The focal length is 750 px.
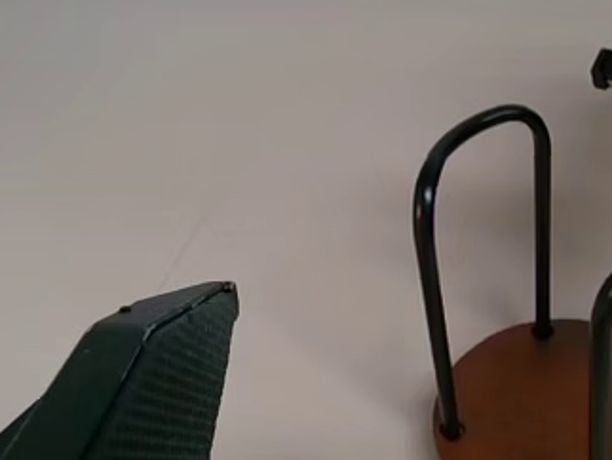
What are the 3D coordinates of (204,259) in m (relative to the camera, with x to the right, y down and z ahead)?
(-0.053, 0.016, 0.414)

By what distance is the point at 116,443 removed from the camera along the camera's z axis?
0.224 feet

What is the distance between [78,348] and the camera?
0.078 metres

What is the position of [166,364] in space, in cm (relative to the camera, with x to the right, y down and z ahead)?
(-1.4, 1.4, 8.0)

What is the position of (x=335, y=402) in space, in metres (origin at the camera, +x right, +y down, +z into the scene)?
(0.013, 0.074, 0.322)

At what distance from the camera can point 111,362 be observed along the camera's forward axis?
74 millimetres

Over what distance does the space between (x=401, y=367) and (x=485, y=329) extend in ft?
0.140

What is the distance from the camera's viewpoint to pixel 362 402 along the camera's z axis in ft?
1.049

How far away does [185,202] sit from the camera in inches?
17.91

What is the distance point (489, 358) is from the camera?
0.315m

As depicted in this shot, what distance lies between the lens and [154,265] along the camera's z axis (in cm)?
41.7

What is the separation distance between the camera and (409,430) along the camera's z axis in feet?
1.000

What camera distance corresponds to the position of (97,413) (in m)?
0.068
